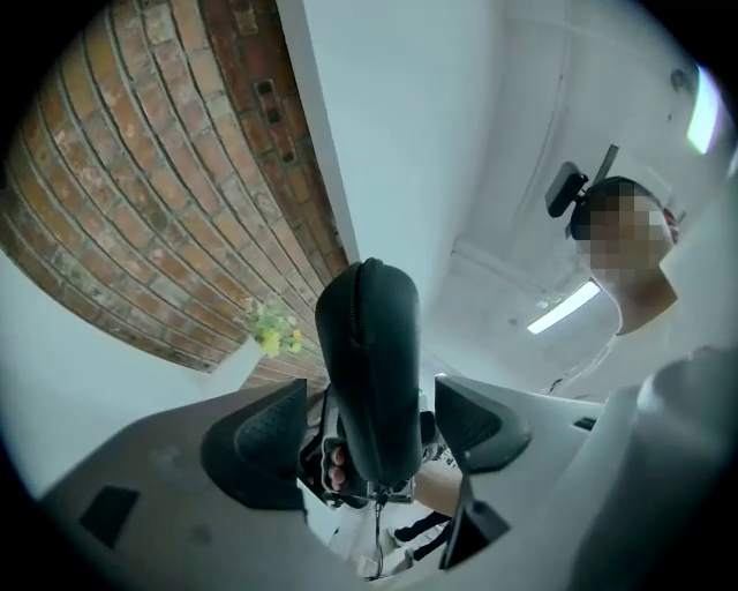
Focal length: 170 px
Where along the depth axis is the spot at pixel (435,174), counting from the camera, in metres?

~0.723 m.

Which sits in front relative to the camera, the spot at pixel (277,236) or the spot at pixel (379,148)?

The spot at pixel (379,148).

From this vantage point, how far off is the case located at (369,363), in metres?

~0.083 m.

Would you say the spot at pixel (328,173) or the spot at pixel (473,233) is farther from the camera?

The spot at pixel (473,233).

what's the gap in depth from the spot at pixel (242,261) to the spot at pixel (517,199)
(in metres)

~0.836 m.

